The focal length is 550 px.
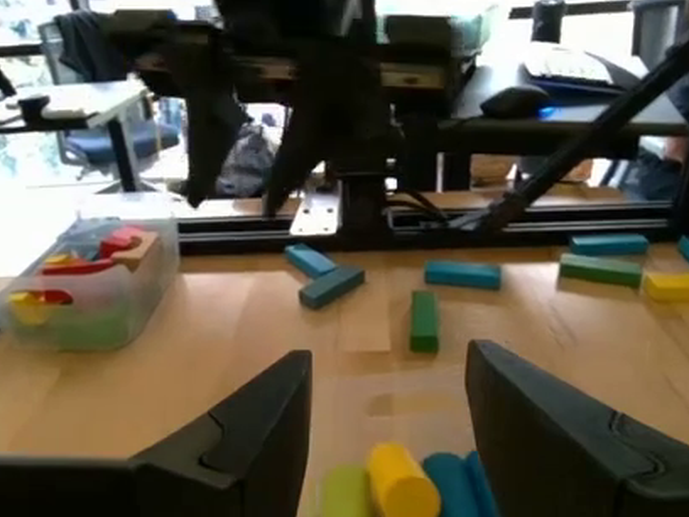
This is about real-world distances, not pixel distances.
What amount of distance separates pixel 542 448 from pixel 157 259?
1.707 feet

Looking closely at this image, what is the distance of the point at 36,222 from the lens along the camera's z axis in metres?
2.933

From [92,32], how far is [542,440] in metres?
3.320

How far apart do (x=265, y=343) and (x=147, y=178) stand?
2.313 m

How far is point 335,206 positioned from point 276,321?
23.2 cm

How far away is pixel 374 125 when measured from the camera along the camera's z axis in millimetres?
274

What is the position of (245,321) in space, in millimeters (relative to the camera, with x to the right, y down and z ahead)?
(-95, 61, 519)

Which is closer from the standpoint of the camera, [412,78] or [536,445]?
[536,445]

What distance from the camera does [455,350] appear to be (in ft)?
1.529

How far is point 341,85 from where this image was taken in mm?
254

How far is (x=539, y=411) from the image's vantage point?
0.244 feet

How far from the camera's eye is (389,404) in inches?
16.21

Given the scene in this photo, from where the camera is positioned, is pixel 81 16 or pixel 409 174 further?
pixel 81 16

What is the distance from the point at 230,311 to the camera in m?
0.535

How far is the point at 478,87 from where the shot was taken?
1024 mm

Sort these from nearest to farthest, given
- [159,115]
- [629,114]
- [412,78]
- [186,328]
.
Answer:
[412,78], [186,328], [629,114], [159,115]

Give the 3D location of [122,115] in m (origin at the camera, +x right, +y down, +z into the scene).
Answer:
(-0.879, -0.563, 2.132)

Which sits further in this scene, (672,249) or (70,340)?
(672,249)

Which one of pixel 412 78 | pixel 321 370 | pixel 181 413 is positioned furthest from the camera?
pixel 321 370

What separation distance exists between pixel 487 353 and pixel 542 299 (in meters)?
0.464

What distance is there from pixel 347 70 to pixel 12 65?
3617 millimetres

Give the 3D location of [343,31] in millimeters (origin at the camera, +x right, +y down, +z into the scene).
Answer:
(-1, -112, 272)

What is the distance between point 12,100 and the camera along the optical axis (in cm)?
199.4
